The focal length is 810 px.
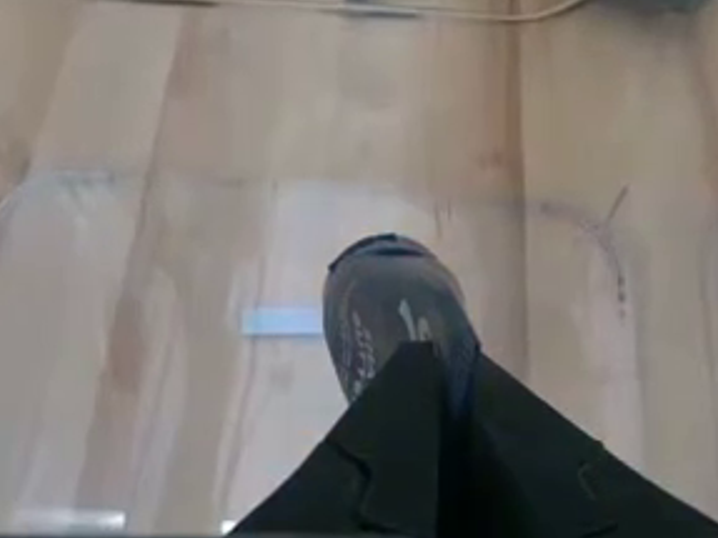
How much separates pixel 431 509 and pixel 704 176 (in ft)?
0.876

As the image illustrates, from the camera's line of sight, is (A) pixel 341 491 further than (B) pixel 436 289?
No

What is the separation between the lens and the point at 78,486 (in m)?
0.254

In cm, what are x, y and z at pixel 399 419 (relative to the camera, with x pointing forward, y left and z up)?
(8.1, -0.4, -1.5)

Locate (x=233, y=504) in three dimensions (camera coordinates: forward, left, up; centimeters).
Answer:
(25.1, 3.8, -7.2)

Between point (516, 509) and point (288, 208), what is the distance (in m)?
0.233

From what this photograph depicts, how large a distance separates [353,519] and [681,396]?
227mm

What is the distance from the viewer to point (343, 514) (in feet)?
0.205

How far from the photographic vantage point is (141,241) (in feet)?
0.952

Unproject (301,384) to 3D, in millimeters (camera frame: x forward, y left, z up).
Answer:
(266, 19, -37)

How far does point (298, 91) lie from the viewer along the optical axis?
0.316m

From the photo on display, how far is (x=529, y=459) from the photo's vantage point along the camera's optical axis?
0.237 ft

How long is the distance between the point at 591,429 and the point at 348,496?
21.0 centimetres

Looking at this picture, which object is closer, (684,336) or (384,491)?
(384,491)

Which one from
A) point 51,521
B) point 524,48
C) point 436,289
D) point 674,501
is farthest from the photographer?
point 524,48

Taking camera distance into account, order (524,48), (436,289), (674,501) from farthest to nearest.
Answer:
(524,48), (436,289), (674,501)

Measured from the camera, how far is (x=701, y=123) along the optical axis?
30.6 centimetres

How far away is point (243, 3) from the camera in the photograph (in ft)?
1.102

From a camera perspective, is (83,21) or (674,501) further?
(83,21)

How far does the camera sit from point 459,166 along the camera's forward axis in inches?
11.81

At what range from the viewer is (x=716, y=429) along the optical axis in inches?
10.14

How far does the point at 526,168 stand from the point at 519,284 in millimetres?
47

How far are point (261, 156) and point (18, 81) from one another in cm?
10.5
